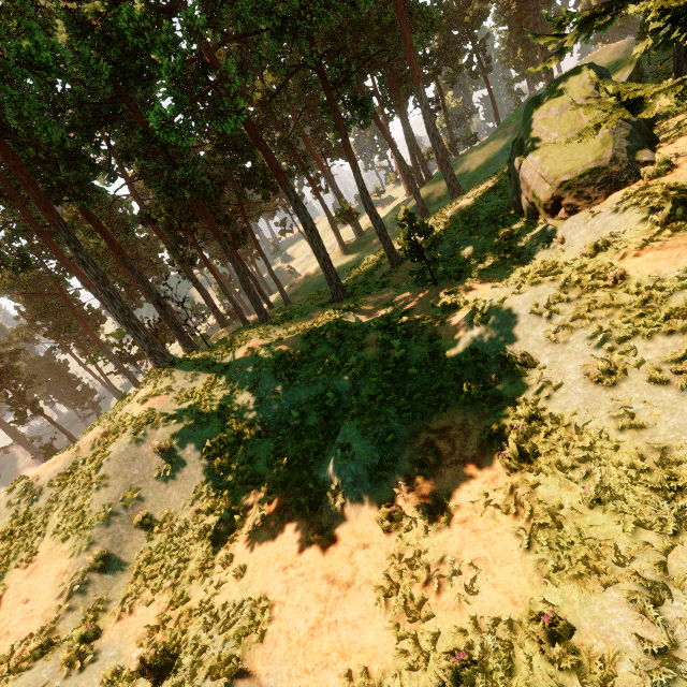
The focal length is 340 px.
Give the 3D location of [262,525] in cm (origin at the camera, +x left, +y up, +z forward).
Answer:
(229, -515, 973)

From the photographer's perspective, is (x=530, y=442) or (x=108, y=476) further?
(x=108, y=476)

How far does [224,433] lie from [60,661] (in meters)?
6.91

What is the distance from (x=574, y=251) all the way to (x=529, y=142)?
538cm

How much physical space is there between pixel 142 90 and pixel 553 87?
2142cm

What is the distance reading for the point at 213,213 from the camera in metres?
34.8

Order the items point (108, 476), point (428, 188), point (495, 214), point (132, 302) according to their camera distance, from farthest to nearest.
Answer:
point (132, 302)
point (428, 188)
point (495, 214)
point (108, 476)

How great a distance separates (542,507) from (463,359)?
445cm

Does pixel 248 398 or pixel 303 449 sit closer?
pixel 303 449

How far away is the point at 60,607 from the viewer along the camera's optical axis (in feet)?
31.4

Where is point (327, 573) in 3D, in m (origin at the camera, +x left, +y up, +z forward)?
(0.32, -4.78, 7.12)

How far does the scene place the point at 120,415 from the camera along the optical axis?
51.1 ft

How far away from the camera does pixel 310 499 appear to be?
9156mm

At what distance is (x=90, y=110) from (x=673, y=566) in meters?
31.7

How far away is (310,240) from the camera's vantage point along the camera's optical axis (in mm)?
20266

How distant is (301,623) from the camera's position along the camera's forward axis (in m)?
6.50

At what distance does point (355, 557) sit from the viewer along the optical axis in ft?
23.3

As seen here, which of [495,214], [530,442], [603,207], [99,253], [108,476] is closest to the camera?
[530,442]

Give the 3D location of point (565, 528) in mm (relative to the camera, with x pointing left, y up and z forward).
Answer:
(-3486, -2912, 5402)

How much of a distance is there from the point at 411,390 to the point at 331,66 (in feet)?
126

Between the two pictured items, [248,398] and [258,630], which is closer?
[258,630]

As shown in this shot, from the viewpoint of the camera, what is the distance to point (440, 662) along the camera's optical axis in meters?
4.82

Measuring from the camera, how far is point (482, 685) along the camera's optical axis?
168 inches
